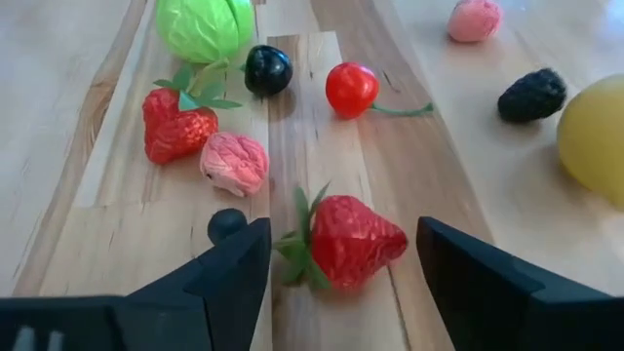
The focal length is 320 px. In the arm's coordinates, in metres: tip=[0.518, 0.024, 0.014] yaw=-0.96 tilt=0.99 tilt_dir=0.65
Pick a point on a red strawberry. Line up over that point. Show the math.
Red strawberry: pixel (356, 242)
Going straight down, the gripper lands at: (348, 229)
Error right in the image: about 0.001 m
Error up in the image: about -0.008 m
Image right, in the arm's axes = (cos(yaw), sin(yaw)) = (cos(-0.96), sin(-0.96)) = (0.574, -0.819)
Image up, in the arm's axes = (-sin(yaw), cos(yaw)) = (0.819, 0.574)
Move = error right * image right + error up * image up = 0.001 * (0.574, -0.819) + (-0.008) * (0.819, 0.574) = (-0.006, -0.005) m
Goal = tip + move = (0.518, 0.024) + (-0.006, -0.005) = (0.512, 0.019) m
Distance to move = sqrt((-0.006)^2 + (-0.005)^2) = 0.008 m
Lined up to begin with (within 0.02 m)? 0.008 < 0.02, so yes
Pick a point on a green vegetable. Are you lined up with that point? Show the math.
Green vegetable: pixel (203, 27)
Going straight down, the gripper lands at: (348, 229)
Error right in the image: about -0.069 m
Error up in the image: about 0.104 m
Image right, in the arm's axes = (cos(yaw), sin(yaw)) = (cos(-0.96), sin(-0.96)) = (0.574, -0.819)
Image up, in the arm's axes = (-sin(yaw), cos(yaw)) = (0.819, 0.574)
Move = error right * image right + error up * image up = -0.069 * (0.574, -0.819) + 0.104 * (0.819, 0.574) = (0.046, 0.116) m
Goal = tip + move = (0.518, 0.024) + (0.046, 0.116) = (0.564, 0.140) m
Distance to move = sqrt(0.046^2 + 0.116^2) = 0.125 m
Lined up (within 0.02 m)? 0.125 >= 0.02, so no
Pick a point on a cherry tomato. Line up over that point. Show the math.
Cherry tomato: pixel (352, 88)
Going straight down, the gripper lands at: (348, 229)
Error right in the image: about 0.004 m
Error up in the image: about 0.069 m
Image right, in the arm's axes = (cos(yaw), sin(yaw)) = (cos(-0.96), sin(-0.96)) = (0.574, -0.819)
Image up, in the arm's axes = (-sin(yaw), cos(yaw)) = (0.819, 0.574)
Move = error right * image right + error up * image up = 0.004 * (0.574, -0.819) + 0.069 * (0.819, 0.574) = (0.059, 0.036) m
Goal = tip + move = (0.518, 0.024) + (0.059, 0.036) = (0.577, 0.060) m
Distance to move = sqrt(0.059^2 + 0.036^2) = 0.069 m
Lined up to begin with (within 0.02 m)? 0.069 >= 0.02, so no
